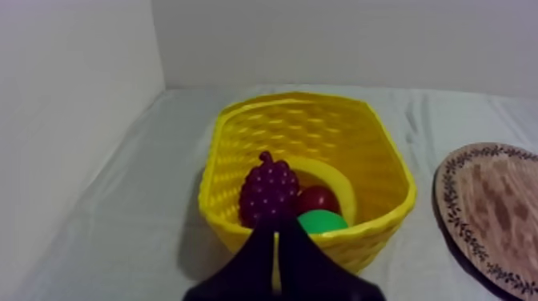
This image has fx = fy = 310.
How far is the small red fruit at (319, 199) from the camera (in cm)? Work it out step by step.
Real size ≈ 4.5 cm
Edge pixels: (297, 199), (337, 199)
Size in pixels = 337 − 297 = 40 px
Distance from the camera = focal length × real size ÷ size in pixels = 310 × 4.5 ÷ 40 = 34.9 cm
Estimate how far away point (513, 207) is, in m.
0.33
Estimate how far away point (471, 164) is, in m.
0.41
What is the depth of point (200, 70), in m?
0.73
